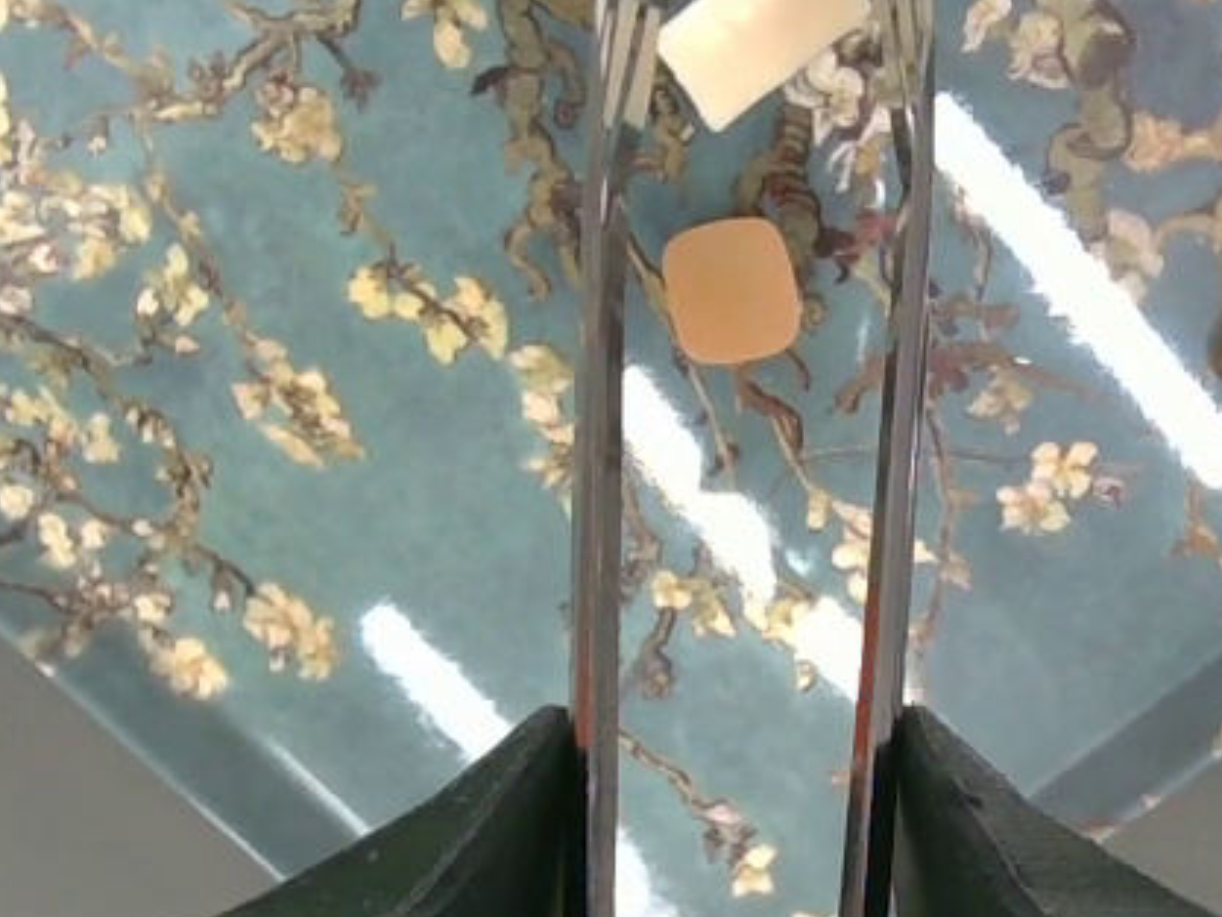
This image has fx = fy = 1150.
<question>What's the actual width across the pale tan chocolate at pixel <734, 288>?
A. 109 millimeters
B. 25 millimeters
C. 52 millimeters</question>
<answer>B</answer>
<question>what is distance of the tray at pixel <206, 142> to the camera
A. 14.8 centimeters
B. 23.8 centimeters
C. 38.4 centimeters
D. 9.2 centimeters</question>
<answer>B</answer>
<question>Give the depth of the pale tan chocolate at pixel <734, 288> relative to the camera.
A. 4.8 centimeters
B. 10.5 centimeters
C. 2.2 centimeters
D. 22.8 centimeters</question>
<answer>D</answer>
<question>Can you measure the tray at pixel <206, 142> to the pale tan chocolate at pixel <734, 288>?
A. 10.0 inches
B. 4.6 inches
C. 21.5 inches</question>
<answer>B</answer>
